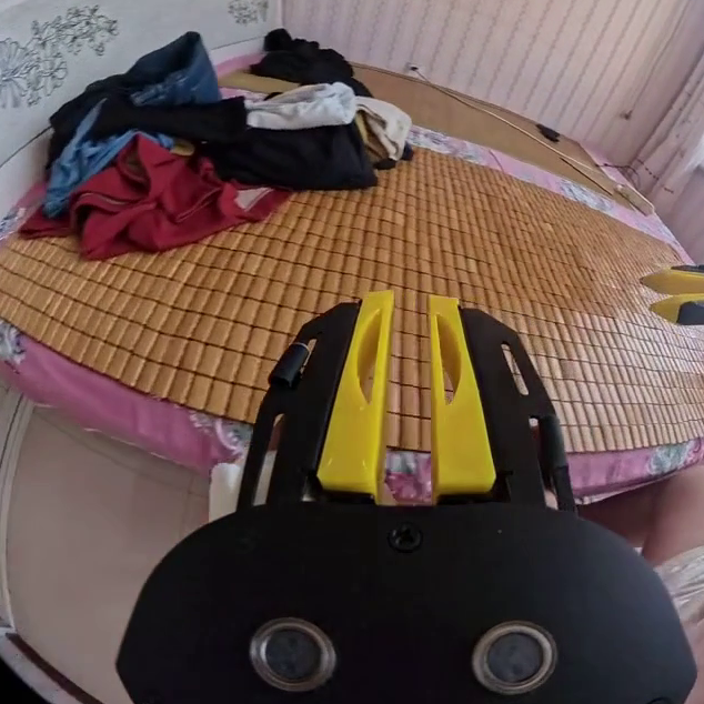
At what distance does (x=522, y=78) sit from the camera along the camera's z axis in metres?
1.016

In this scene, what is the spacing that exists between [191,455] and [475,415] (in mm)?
334

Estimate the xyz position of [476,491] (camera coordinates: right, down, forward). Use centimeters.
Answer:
(2.6, 3.2, 6.3)

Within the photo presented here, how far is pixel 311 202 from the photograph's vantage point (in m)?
0.500

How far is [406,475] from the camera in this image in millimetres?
317

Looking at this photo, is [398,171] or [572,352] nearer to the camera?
[572,352]

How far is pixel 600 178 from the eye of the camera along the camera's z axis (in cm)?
93.8

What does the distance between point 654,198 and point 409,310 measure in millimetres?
1967

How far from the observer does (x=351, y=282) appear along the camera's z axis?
0.418 metres

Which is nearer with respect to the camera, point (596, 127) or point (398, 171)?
point (398, 171)

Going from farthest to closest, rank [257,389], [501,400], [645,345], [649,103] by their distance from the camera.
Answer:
[649,103] > [645,345] > [257,389] > [501,400]

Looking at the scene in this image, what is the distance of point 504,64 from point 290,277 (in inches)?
64.85

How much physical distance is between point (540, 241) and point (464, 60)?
4.206 feet

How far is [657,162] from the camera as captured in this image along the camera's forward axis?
3.259ft

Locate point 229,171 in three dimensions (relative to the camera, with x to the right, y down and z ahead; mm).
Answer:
(-232, -303, 478)

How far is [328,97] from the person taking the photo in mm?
478

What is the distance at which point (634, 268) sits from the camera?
1.977 ft

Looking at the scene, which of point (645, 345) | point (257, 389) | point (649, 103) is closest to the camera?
point (257, 389)

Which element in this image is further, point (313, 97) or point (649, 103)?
point (649, 103)

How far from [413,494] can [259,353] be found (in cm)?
22.5

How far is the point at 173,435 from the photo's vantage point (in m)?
0.312

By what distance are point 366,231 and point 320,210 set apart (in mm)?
91

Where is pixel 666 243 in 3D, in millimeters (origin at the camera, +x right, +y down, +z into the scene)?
(1246, -380, 766)
